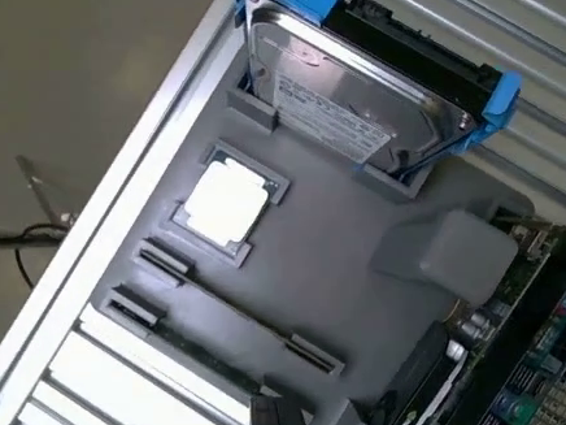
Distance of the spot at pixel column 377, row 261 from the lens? 317mm.
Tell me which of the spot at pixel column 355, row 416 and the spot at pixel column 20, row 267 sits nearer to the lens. The spot at pixel column 355, row 416.
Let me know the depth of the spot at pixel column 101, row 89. 1196mm.
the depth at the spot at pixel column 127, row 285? 329mm.
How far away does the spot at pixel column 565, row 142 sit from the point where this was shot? 348mm.
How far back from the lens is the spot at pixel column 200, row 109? 341mm.
